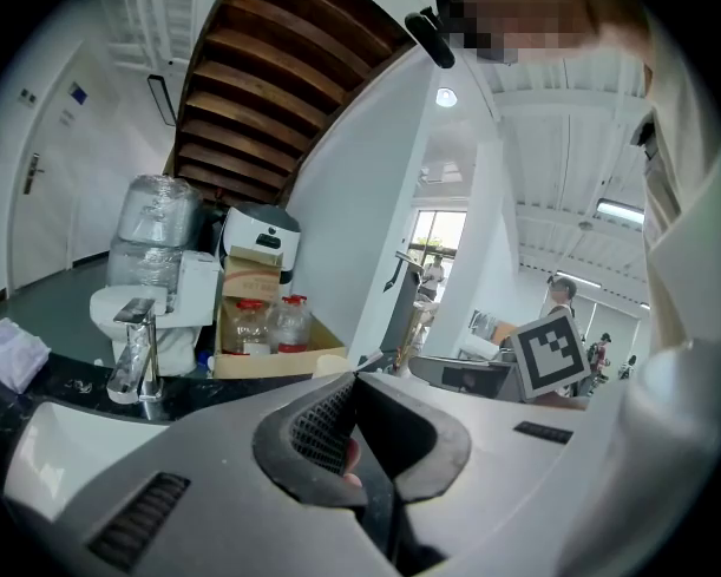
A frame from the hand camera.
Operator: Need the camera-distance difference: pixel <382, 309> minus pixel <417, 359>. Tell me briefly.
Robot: 111.3 centimetres behind.
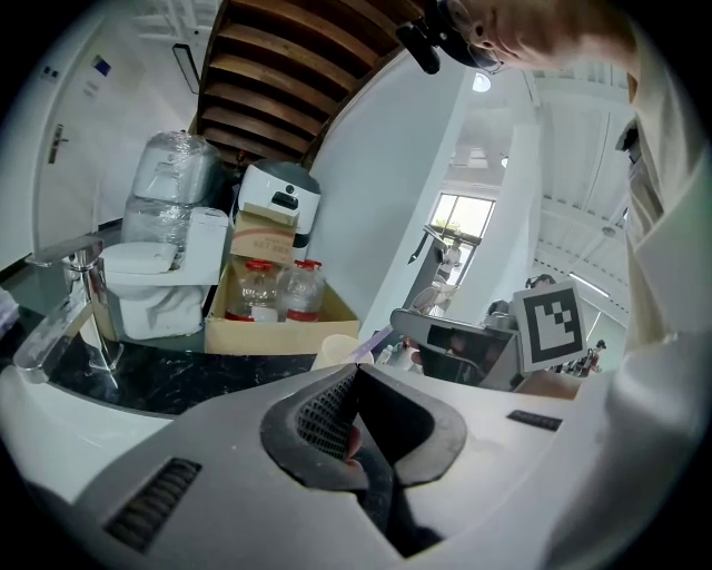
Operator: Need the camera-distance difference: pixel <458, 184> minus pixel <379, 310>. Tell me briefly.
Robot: 430.2 centimetres behind.
